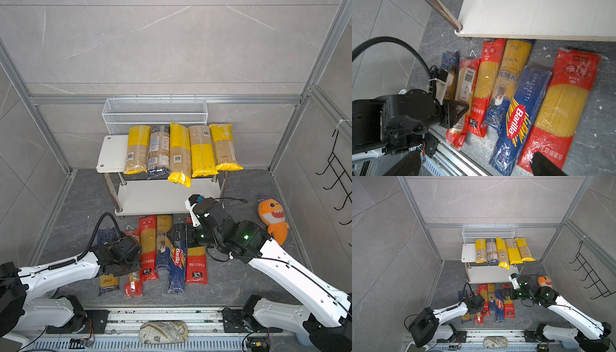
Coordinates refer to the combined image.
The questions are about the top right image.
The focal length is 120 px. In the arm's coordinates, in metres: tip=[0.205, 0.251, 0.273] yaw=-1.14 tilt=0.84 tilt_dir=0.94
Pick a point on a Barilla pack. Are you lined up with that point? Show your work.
Barilla pack: at (523, 112)
Going straight down, the gripper lands at: (518, 132)
Gap right in the picture ≈ 0.017 m
Gap up in the picture ≈ 0.044 m
Picture right, in the arm's axes = (cos(yaw), sin(yaw)) = (cos(-1.14), sin(-1.14)) = (0.418, -0.909)
Picture up, in the arm's axes = (-sin(yaw), cos(yaw)) = (0.909, 0.418)
Move = gap right × picture right + gap up × picture up = 0.017 × (0.418, -0.909) + 0.044 × (0.909, 0.418) = (0.047, 0.003) m
New position = tip + move = (0.205, 0.251) + (0.047, 0.003) = (0.252, 0.254) m
Distance to move = √(0.047² + 0.003²) = 0.047 m
Lined up (within 0.02 m)? 0.047 ≥ 0.02, so no
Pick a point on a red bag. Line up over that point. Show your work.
Red bag: at (485, 80)
Going straight down, the gripper lands at: (518, 132)
Gap right in the picture ≈ -0.084 m
Gap up in the picture ≈ 0.140 m
Picture right, in the arm's axes = (cos(yaw), sin(yaw)) = (cos(-1.14), sin(-1.14)) = (0.418, -0.909)
Picture up, in the arm's axes = (-sin(yaw), cos(yaw)) = (0.909, 0.418)
Move = gap right × picture right + gap up × picture up = -0.084 × (0.418, -0.909) + 0.140 × (0.909, 0.418) = (0.092, 0.135) m
New position = tip + move = (0.205, 0.251) + (0.092, 0.135) = (0.297, 0.386) m
Distance to move = √(0.092² + 0.135²) = 0.163 m
Lined up to begin with (within 0.02 m)? 0.163 ≥ 0.02, so no
